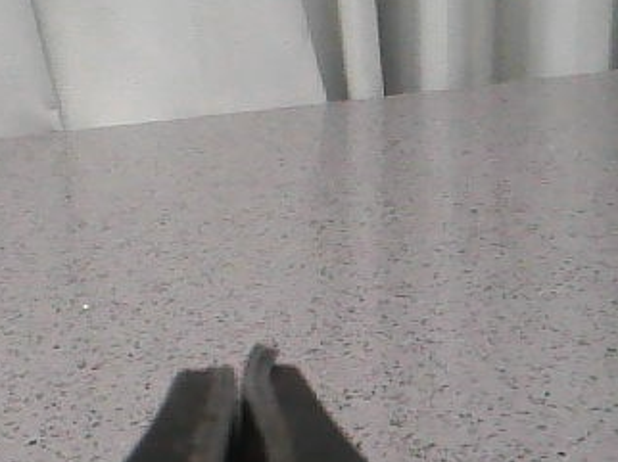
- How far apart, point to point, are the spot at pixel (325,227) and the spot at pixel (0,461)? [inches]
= 8.4
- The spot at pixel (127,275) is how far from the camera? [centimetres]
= 42.0
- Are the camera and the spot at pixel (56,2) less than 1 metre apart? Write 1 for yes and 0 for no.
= 1
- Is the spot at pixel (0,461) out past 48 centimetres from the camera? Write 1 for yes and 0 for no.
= 0
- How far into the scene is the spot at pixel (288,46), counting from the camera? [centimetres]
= 68.2
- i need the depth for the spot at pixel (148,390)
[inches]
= 12.8
